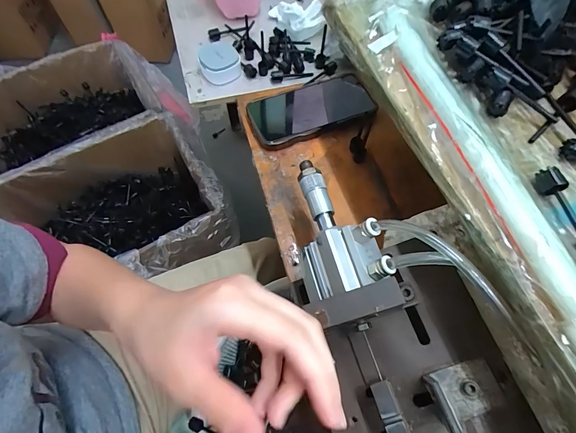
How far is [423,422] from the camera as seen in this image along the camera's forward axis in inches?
9.60

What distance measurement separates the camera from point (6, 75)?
2.705 feet

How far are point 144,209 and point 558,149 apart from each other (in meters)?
0.795

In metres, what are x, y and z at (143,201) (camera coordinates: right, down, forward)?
(-0.381, -0.038, 0.825)

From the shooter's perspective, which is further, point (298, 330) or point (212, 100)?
point (212, 100)

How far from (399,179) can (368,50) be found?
148 millimetres

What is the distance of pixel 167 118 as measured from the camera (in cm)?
75.0

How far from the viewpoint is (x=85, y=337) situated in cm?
39.1

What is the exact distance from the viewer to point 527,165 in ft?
0.767

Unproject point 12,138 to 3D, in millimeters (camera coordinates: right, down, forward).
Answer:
(-801, -225, 911)

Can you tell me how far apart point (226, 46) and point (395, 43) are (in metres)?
0.266

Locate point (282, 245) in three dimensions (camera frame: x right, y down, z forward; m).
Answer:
(-0.006, 0.032, 0.348)

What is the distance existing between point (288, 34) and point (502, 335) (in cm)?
46.8

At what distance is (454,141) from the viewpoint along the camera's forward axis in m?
0.229

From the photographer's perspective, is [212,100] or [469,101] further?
[212,100]

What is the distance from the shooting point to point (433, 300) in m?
0.280

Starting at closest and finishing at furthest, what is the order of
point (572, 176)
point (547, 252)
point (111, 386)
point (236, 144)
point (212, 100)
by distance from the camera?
point (547, 252)
point (572, 176)
point (111, 386)
point (212, 100)
point (236, 144)

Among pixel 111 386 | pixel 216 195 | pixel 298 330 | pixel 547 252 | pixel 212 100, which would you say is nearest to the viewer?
pixel 298 330

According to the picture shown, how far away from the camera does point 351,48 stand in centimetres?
29.6

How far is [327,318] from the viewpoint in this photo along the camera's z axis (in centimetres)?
22.3

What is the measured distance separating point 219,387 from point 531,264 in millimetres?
190

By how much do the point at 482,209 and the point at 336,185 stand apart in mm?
196

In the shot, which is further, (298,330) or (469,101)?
(469,101)
